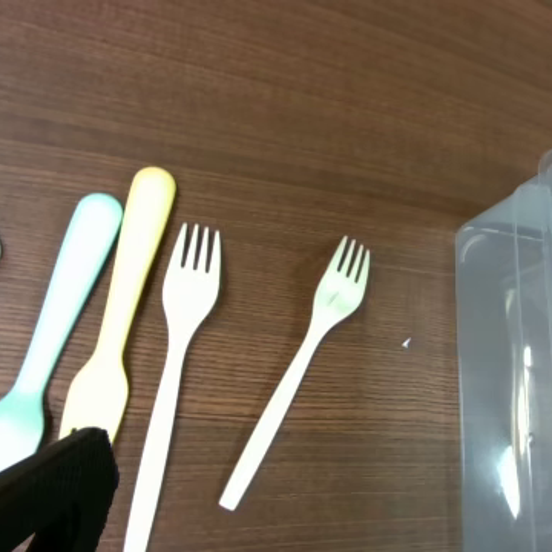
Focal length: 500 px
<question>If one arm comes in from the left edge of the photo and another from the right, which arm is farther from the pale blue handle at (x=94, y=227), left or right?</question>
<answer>right</answer>
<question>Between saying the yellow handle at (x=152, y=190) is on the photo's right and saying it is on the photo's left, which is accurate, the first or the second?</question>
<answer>the second</answer>
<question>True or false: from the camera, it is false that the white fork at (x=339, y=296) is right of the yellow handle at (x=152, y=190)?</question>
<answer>false</answer>
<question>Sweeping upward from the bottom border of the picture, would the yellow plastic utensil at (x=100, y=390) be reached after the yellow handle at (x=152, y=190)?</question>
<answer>no</answer>
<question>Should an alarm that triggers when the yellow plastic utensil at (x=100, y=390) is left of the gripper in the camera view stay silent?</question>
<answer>no</answer>
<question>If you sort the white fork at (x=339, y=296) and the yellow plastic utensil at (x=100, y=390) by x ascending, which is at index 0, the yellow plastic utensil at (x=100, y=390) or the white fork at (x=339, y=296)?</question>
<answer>the yellow plastic utensil</answer>
